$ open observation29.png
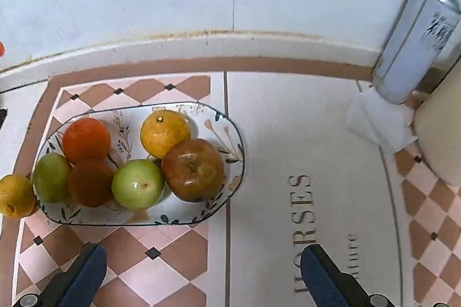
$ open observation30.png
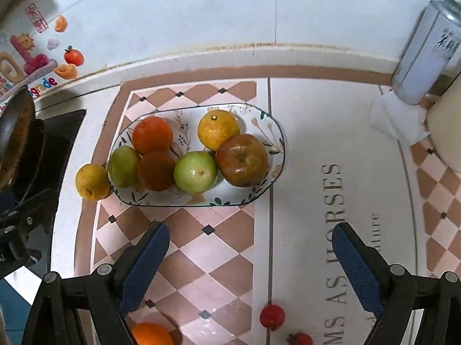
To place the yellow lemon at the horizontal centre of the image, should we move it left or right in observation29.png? right
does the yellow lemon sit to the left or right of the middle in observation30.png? left
